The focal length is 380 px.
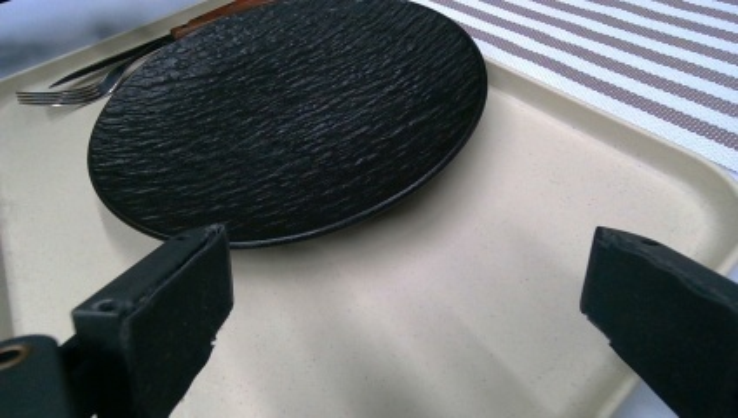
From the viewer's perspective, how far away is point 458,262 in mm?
152

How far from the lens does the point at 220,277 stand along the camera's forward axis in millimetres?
80

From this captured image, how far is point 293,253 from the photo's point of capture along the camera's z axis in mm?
165

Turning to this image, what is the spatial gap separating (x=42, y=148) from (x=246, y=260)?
0.568 ft

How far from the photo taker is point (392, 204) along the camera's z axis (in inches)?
5.92

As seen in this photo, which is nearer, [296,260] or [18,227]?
[296,260]

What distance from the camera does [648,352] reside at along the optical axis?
0.070 meters

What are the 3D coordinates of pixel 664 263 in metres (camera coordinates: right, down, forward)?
(0.052, 0.010, 0.066)

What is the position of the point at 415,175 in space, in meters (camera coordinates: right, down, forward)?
(0.020, -0.014, 0.159)

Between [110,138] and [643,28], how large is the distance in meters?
0.324

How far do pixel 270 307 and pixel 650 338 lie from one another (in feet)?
0.403

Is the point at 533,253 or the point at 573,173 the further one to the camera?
the point at 573,173

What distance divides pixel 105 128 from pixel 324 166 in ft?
0.419

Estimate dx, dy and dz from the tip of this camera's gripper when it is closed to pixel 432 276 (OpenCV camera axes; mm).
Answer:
(17, 20, 38)

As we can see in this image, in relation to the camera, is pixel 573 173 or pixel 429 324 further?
pixel 573 173

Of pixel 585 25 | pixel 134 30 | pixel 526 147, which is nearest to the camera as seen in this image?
pixel 526 147

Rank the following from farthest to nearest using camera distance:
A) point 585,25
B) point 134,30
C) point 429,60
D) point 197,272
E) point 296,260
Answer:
point 134,30, point 585,25, point 429,60, point 296,260, point 197,272

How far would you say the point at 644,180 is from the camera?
16.4 cm

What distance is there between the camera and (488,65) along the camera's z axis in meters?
0.215

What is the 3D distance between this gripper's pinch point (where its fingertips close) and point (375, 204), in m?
0.041

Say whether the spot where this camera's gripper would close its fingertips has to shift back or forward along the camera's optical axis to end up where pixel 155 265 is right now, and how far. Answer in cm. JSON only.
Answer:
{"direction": "back", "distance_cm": 4.6}

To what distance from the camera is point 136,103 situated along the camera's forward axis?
21.7 cm

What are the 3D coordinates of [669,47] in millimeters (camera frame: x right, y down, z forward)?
(180, -96, 224)

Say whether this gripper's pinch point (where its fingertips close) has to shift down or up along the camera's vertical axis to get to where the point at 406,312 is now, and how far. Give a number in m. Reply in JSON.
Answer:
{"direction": "down", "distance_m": 0.032}

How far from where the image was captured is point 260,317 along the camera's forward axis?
14.8 centimetres

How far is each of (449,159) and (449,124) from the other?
0.023 metres

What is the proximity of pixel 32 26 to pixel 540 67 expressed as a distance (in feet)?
1.438
